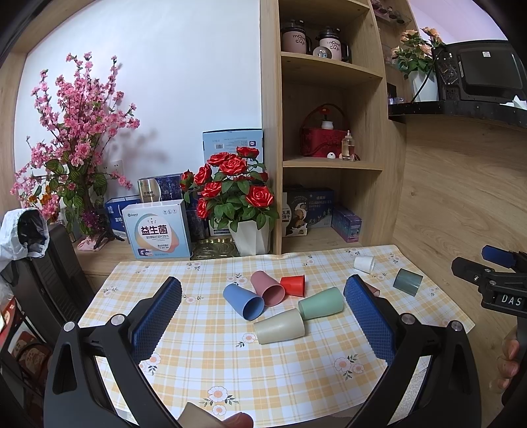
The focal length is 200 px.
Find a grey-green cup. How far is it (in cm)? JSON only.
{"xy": [328, 302], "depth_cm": 45.7}
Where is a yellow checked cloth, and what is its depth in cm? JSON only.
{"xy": [209, 360], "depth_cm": 36.0}
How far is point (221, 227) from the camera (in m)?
0.687
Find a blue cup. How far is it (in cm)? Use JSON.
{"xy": [247, 308], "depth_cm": 50.0}
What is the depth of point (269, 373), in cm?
33.3
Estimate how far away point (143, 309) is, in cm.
7.6
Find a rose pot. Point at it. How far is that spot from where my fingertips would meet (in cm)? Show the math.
Where the fingertips would meet: pixel (261, 271), depth: about 13.1 cm
Rose pot: pixel (251, 241), depth: about 73.4 cm
Forward = object depth - fingertip depth = 73.4 - 13.1 = 60.3 cm
Right of the fingertips: about -3.9 cm
Down from the fingertips: about 4.8 cm
Total distance = sqrt(forward^2 + right^2 + down^2) = sqrt(60.3^2 + (-3.9)^2 + 4.8^2) = 60.6 cm
